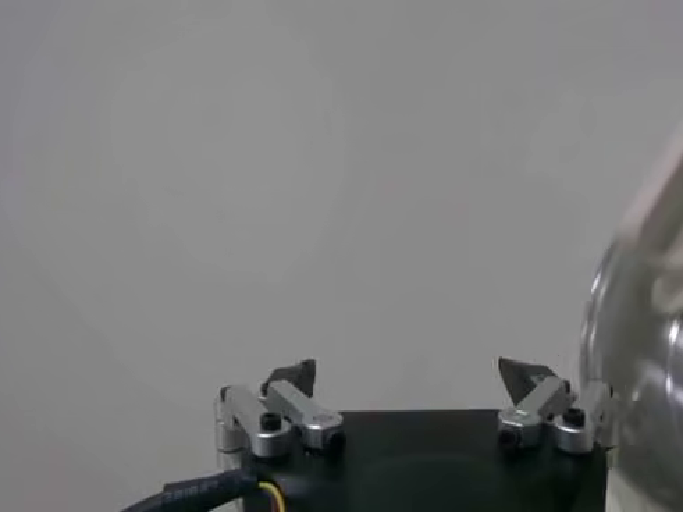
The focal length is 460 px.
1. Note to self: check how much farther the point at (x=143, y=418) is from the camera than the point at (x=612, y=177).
Close to 10.6 cm.
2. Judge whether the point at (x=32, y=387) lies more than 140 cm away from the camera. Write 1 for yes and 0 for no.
0
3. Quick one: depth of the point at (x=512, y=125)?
Its depth is about 53.5 cm.
